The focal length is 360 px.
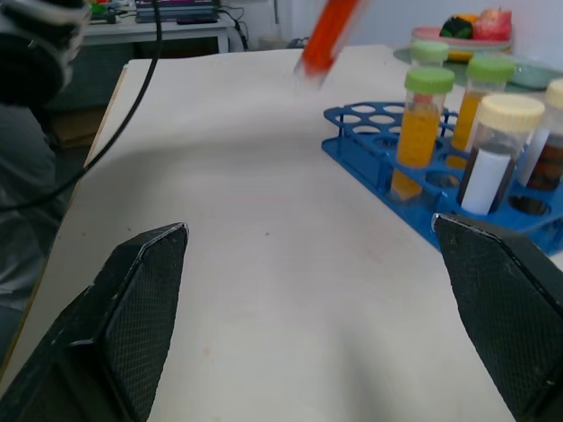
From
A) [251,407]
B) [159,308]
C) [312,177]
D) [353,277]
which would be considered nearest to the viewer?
[159,308]

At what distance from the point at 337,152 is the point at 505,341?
13.55 inches

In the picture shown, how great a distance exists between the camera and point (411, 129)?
294 millimetres

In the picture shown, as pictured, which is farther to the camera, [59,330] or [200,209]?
[200,209]

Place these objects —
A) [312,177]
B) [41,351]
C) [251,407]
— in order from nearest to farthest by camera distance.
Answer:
[41,351] → [251,407] → [312,177]

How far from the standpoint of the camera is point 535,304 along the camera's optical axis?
0.206 feet

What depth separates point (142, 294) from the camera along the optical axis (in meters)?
0.069

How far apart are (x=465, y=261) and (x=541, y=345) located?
0.026 meters

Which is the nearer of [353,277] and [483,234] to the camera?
[483,234]

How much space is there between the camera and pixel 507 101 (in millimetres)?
223

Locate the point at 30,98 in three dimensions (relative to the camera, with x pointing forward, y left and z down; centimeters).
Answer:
(27.2, 19.6, -8.9)

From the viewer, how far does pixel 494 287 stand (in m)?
0.074

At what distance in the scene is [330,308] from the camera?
234 mm

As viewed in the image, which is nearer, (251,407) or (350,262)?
(251,407)

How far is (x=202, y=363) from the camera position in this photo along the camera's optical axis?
20.4cm

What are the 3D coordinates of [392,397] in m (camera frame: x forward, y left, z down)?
(0.185, -0.058, 0.098)

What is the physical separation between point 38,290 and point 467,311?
0.281 m

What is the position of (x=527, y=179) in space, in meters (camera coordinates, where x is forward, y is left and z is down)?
(0.271, -0.189, -0.024)

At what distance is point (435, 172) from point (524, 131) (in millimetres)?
89

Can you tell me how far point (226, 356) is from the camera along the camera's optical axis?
0.207 meters

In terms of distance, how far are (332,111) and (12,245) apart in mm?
812

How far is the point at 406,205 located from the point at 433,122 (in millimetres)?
74

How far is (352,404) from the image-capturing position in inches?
7.19
